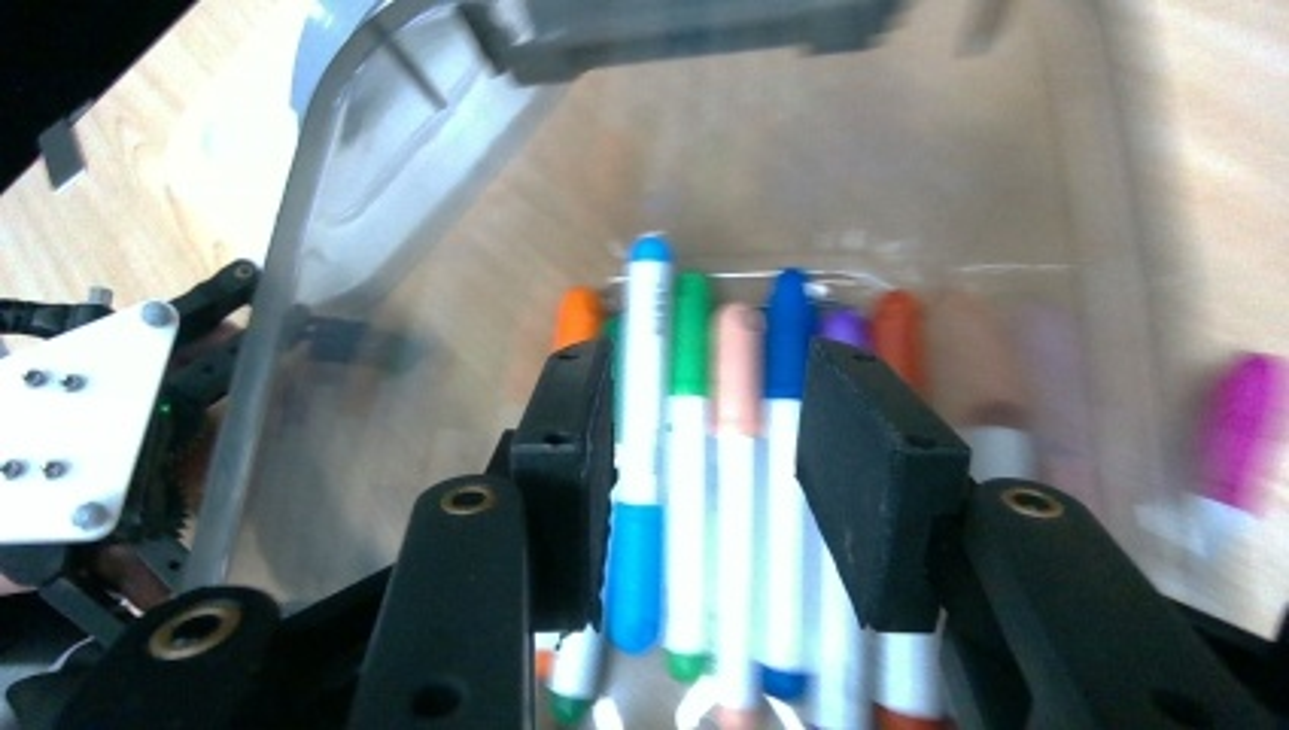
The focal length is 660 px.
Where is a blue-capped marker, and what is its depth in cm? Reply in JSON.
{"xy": [633, 591], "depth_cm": 20.6}
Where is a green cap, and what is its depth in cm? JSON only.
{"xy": [691, 281], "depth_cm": 23.4}
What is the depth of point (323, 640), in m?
0.07
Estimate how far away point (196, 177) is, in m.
0.34
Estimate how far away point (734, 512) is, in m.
0.21
